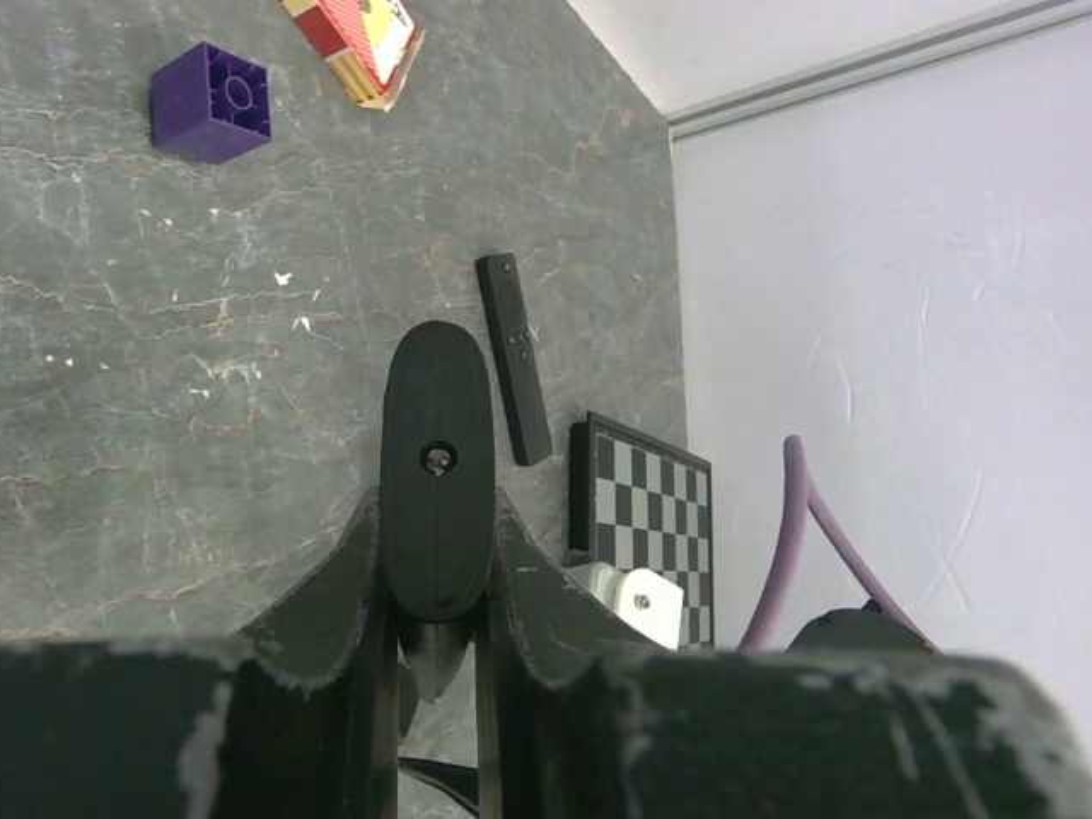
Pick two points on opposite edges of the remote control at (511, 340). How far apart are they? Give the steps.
Physical size ≈ 15.1 cm
Endpoints: (494, 254), (536, 463)
Apparent size = sqrt((536 - 494)^2 + (463 - 254)^2) = 213 px
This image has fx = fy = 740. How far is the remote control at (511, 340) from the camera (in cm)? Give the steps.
Distance from the camera = focal length * physical size / apparent size = 740 * 15.1 / 213 = 52.5 cm
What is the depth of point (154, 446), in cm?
30.0
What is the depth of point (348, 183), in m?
0.410
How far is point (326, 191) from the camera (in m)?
0.396
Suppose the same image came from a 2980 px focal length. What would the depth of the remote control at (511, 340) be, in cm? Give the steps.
Distance from the camera = focal length * physical size / apparent size = 2980 * 15.1 / 213 = 211.3 cm
